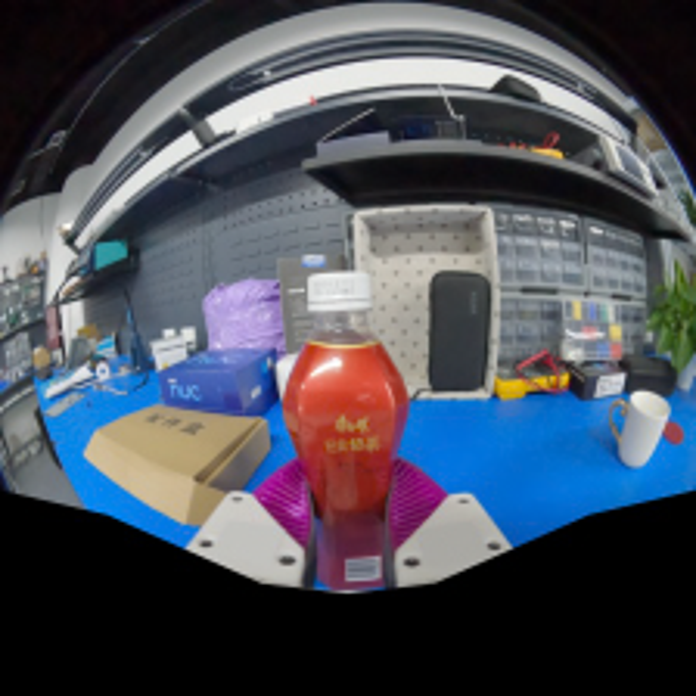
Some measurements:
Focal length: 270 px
Prompt: What's the camera depth reading for the cardboard box at [178, 461]? Round it.
Response: roughly 0.22 m

Prompt: The purple bag at [247, 315] closer than the blue box at [219, 383]?
Response: no

Prompt: Depth estimate for the blue table at [514, 461], please. Round it.
Response: roughly 0.27 m

Prompt: What's the camera-distance offset of the spot at [489, 293] beyond the spot at [448, 455]? Round it.
Response: roughly 0.11 m

Prompt: Is the spot at [495, 492] nearer to the camera than the spot at [383, 340], or the other way round?
Response: the spot at [495, 492]

Prompt: I'd like to know which is nearer the camera: the spot at [243, 489] or the spot at [271, 377].
Response: the spot at [243, 489]

